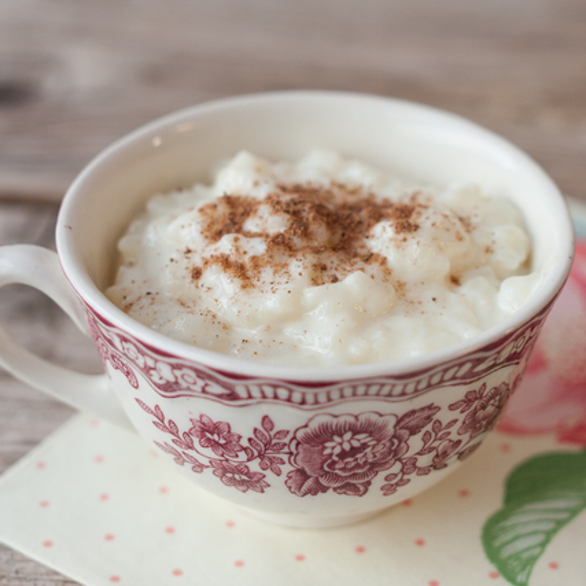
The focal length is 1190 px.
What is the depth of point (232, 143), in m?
0.279
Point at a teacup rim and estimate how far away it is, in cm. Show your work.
Location: (275, 369)
Endpoints: (56, 246), (571, 262)
Span in pixels = √((571 − 56)² + (262 − 246)²) = 515 px
True span ≈ 9.1 cm
Depth = focal length × true span ÷ span in pixels = 1190 × 9.1 ÷ 515 = 21.0 cm
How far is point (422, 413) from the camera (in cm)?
21.1
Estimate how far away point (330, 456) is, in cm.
21.3
